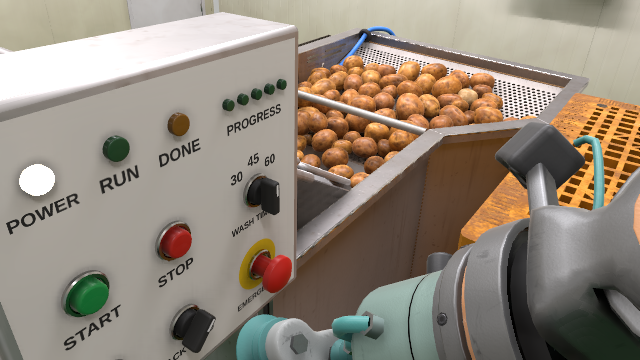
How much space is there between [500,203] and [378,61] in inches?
59.53

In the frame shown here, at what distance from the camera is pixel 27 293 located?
313mm

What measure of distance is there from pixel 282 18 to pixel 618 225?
526.2cm

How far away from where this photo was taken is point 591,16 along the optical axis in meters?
3.17

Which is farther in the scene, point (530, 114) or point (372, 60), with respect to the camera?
point (372, 60)

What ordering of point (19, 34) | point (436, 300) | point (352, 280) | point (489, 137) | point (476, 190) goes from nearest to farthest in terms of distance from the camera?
point (436, 300) < point (352, 280) < point (489, 137) < point (476, 190) < point (19, 34)

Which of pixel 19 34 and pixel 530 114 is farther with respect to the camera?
pixel 19 34

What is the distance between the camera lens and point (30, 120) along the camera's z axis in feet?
0.92

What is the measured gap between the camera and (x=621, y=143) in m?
1.25

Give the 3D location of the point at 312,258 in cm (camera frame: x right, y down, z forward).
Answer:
(-1.5, 15.4, 94.1)

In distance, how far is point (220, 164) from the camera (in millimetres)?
429

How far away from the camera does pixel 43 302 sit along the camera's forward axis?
12.78 inches

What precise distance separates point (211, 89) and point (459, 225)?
1260mm

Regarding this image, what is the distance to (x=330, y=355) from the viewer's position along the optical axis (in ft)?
0.71

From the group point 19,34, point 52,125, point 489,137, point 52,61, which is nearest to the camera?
point 52,125

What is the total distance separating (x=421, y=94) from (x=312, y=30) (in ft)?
10.69

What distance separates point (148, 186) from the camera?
369 millimetres

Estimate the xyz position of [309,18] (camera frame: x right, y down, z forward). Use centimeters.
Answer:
(-10.5, -162.0, 481.8)

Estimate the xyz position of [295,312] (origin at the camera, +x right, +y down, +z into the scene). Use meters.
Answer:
(-0.049, 0.263, 0.952)

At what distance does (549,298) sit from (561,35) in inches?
147.32

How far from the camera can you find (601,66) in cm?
323.6

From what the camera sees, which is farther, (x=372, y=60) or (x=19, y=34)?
(x=19, y=34)

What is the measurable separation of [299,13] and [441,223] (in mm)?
3902
